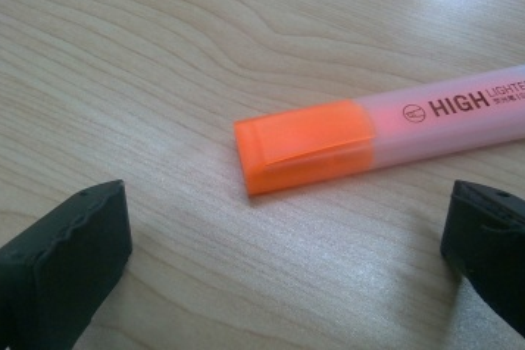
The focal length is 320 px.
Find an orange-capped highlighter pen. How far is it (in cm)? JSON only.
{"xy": [316, 143], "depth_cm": 9.6}
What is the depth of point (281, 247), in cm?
9.6
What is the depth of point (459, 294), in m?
0.090
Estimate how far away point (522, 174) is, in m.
0.106
